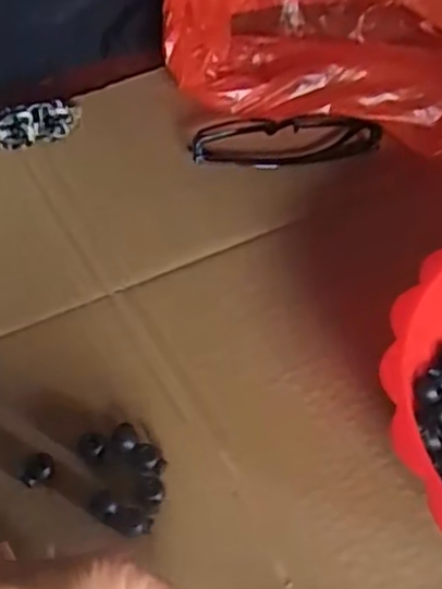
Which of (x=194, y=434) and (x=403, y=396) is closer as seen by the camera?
(x=403, y=396)

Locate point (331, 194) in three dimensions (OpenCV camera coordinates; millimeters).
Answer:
(74, -65, 509)

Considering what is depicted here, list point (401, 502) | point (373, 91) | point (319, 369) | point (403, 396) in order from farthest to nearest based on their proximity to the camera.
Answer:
point (373, 91), point (319, 369), point (401, 502), point (403, 396)

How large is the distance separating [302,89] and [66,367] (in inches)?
10.72

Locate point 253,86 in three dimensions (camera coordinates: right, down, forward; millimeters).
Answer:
(20, -147, 542)

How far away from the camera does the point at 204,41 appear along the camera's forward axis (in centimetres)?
54.8

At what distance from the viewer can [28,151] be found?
527 millimetres

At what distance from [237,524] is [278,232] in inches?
8.26

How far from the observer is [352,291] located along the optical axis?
466 millimetres

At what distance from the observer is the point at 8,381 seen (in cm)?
39.7

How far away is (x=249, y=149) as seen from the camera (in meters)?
0.519

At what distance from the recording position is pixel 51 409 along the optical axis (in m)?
0.386

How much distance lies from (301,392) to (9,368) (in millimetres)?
175

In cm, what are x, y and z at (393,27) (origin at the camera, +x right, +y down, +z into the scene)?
(12.5, -19.4, 58.2)

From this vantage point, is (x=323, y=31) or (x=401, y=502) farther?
(x=323, y=31)

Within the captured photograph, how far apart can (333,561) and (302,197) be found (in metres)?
0.254

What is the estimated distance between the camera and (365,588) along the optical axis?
34.1 centimetres

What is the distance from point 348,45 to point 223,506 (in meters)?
0.372

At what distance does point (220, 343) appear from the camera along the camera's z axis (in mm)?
428

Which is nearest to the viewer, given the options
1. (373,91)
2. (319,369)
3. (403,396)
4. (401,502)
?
(403,396)

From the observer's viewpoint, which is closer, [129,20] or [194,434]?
[194,434]

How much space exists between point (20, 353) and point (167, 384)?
9.3cm

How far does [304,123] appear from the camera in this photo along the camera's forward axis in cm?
52.9
